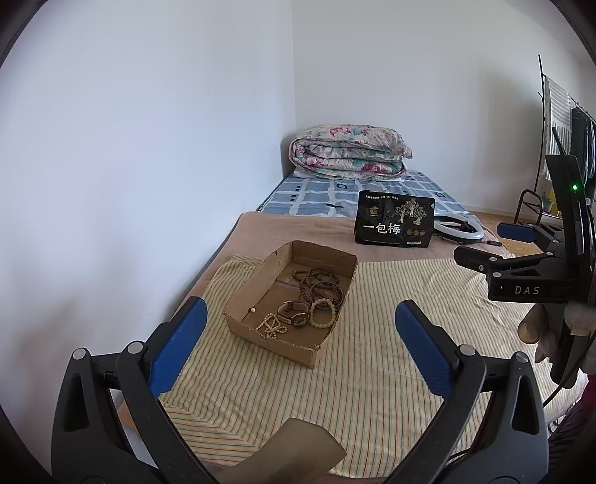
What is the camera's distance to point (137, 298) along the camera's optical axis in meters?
0.33

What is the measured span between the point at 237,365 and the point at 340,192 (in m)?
0.93

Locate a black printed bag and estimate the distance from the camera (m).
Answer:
[394,223], 0.613 m

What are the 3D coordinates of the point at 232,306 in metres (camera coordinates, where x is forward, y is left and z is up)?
(0.368, 0.113, -0.122)

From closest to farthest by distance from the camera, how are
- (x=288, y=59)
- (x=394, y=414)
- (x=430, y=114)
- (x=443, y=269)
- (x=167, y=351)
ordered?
1. (x=167, y=351)
2. (x=394, y=414)
3. (x=443, y=269)
4. (x=288, y=59)
5. (x=430, y=114)

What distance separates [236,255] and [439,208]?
92.3 centimetres

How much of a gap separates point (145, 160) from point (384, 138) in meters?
1.21

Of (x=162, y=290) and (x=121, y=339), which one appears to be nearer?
(x=121, y=339)

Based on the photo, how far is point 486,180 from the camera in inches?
61.23

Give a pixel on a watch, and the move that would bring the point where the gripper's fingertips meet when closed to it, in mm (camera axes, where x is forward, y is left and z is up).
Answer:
[293, 312], offset (286, 9, -112)

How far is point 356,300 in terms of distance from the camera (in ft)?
1.47

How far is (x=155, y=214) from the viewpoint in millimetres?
381

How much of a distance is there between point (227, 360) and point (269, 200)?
2.638 ft

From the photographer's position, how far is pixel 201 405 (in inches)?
9.69

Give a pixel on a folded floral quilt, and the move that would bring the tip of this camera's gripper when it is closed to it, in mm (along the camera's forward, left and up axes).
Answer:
(348, 153), offset (1146, -298, 516)

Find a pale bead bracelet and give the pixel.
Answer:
(324, 308)

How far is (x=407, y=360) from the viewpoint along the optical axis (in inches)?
12.18

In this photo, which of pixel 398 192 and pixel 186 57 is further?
pixel 398 192

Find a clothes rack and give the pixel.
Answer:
(541, 124)

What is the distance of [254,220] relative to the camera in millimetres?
769

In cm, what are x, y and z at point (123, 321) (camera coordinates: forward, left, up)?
(29.0, 30.3, -15.0)

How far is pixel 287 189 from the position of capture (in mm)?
1191

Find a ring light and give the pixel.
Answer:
(459, 230)
